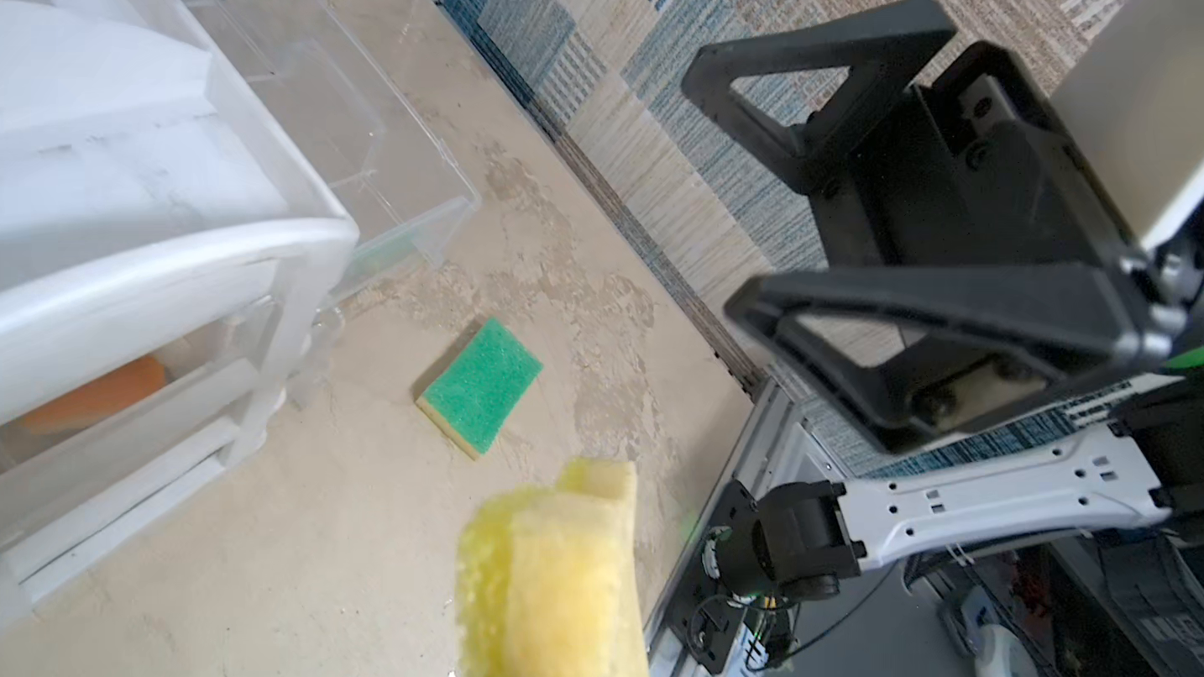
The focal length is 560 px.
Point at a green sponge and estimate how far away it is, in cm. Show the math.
Pixel: (470, 401)
Endpoints: (453, 362), (510, 412)
Span in the image = √((510 − 453)² + (412 − 362)²) = 76 px
Actual span ≈ 6.4 cm
Depth = focal length × actual span ÷ span in the image = 560 × 6.4 ÷ 76 = 47.2 cm
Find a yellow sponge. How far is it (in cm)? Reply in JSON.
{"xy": [531, 653], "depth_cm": 7.0}
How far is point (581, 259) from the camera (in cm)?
68.4
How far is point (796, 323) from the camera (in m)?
0.14
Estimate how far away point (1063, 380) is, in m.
0.13
